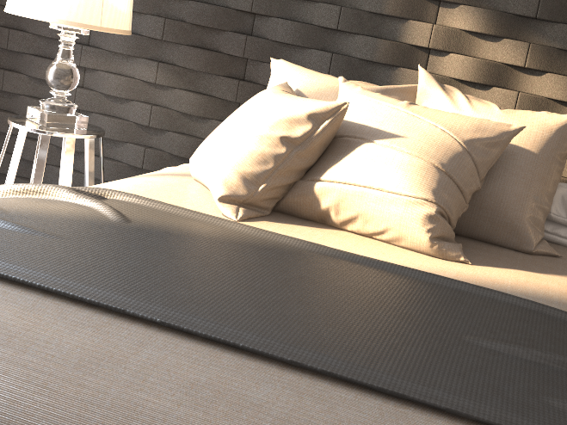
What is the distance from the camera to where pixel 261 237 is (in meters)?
1.93

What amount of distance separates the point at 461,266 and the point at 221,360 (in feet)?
3.05

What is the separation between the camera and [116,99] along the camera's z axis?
11.9ft

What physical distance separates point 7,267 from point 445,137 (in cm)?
122

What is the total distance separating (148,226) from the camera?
6.14ft

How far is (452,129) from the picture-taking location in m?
2.19

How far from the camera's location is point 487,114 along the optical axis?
242 cm

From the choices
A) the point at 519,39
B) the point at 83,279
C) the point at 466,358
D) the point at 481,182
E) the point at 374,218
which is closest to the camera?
the point at 466,358

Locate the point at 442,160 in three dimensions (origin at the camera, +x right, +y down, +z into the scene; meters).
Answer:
(0.46, -0.15, 2.13)

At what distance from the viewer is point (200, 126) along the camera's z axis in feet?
11.5

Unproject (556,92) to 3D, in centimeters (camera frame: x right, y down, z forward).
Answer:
(108, -47, 287)

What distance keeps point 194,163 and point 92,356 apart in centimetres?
117

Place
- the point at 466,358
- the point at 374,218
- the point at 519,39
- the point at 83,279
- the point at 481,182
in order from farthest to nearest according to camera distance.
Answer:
1. the point at 519,39
2. the point at 481,182
3. the point at 374,218
4. the point at 83,279
5. the point at 466,358

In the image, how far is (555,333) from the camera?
63.1 inches

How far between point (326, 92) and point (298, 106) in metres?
0.44

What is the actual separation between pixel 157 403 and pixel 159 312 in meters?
0.22

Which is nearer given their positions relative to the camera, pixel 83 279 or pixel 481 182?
pixel 83 279

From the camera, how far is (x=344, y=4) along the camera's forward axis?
317 cm

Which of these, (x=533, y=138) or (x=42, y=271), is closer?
(x=42, y=271)

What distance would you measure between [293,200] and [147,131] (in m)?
1.55

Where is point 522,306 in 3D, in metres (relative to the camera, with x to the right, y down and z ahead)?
(0.55, 0.22, 1.72)

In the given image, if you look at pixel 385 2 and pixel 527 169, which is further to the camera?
pixel 385 2

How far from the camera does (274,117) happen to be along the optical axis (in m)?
2.20
